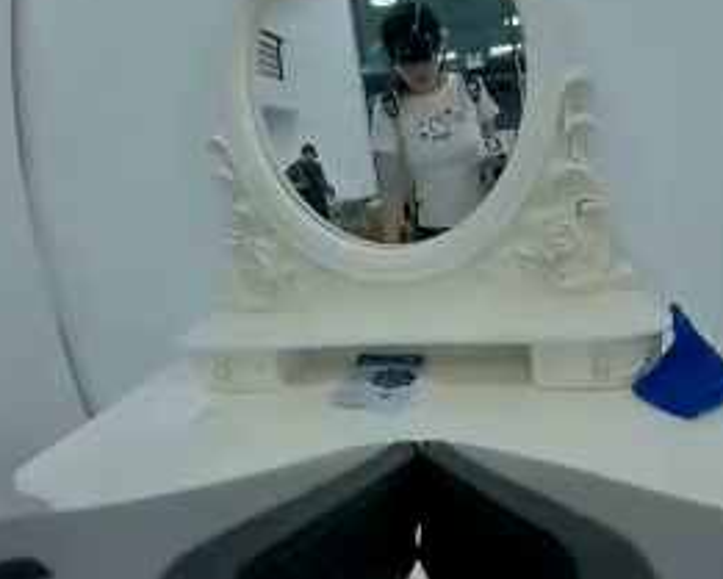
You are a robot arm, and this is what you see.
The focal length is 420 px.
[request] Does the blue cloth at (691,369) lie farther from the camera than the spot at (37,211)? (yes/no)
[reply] No
